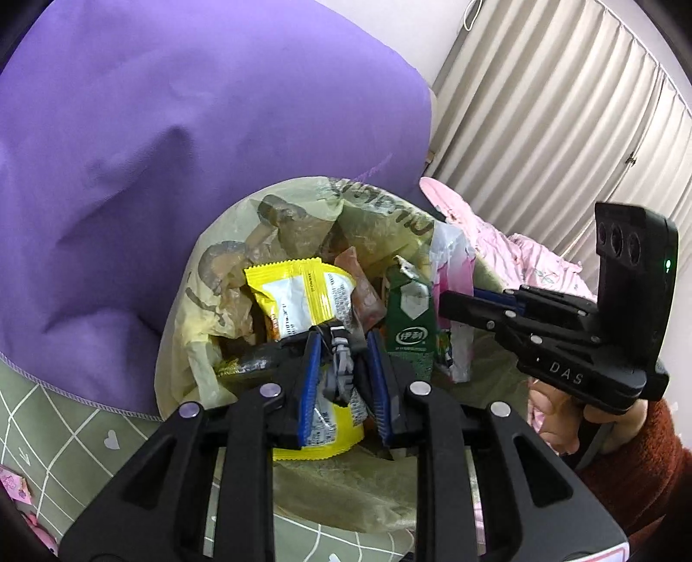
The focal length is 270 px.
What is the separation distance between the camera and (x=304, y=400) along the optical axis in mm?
74

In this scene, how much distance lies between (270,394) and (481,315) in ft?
0.392

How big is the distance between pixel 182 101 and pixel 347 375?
0.153 metres

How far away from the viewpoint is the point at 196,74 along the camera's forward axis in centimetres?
9.3

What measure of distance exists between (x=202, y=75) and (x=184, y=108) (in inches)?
0.89

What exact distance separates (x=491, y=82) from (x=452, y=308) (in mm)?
2062

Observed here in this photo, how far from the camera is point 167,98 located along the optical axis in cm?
8.6

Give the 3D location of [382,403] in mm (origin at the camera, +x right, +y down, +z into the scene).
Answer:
(12, 38, 74)

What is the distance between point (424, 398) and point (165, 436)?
75 mm

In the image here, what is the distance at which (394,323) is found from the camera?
0.146 metres

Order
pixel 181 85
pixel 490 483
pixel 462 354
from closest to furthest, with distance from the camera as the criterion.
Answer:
pixel 490 483 → pixel 181 85 → pixel 462 354

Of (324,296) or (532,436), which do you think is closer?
(532,436)

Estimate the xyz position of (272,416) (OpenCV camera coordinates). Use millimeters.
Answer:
(-20, 39, 67)

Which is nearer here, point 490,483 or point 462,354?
point 490,483

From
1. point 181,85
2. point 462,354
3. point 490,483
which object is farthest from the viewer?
point 462,354

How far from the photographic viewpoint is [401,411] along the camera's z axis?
0.226 ft

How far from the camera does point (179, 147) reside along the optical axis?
0.350 ft

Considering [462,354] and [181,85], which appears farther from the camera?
[462,354]

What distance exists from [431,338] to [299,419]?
0.328ft

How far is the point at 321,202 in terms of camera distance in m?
0.157

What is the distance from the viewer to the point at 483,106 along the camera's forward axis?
1436 millimetres

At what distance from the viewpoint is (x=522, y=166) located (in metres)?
1.537

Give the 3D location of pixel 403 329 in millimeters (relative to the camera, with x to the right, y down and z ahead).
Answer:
(35, 28, 145)
